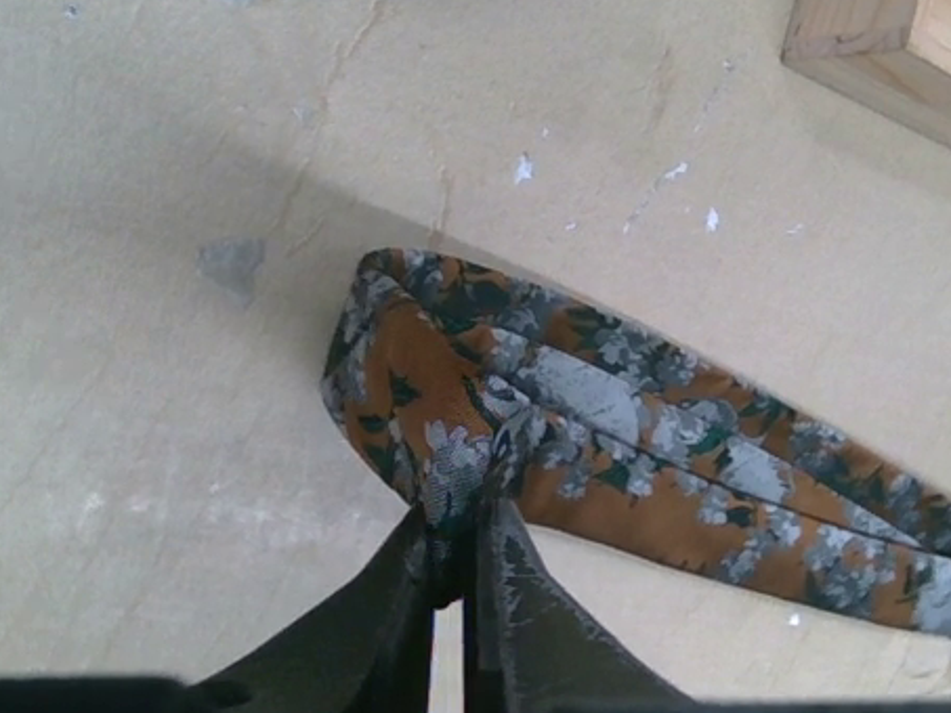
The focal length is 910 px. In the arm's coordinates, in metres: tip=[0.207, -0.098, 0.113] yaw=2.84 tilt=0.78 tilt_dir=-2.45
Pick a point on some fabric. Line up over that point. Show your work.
Fabric: pixel (548, 374)
Going straight down, the gripper lands at: (296, 393)
Gap right in the image: about 0.071 m
Gap up in the image: about -0.001 m
Image right, in the arm's axes = (cos(yaw), sin(yaw)) = (cos(2.84), sin(2.84)) = (-0.955, 0.297)
Image up, in the arm's axes = (-sin(yaw), cos(yaw)) = (-0.297, -0.955)
Move = gap right * image right + gap up * image up = 0.071 * (-0.955, 0.297) + (-0.001) * (-0.297, -0.955) = (-0.068, 0.022) m
New position = tip + move = (0.207, -0.098) + (-0.068, 0.022) = (0.139, -0.076) m
Length of the move = sqrt((-0.068)^2 + 0.022^2) = 0.071 m
Lined up before the move (within 0.02 m)? 0.071 >= 0.02, so no
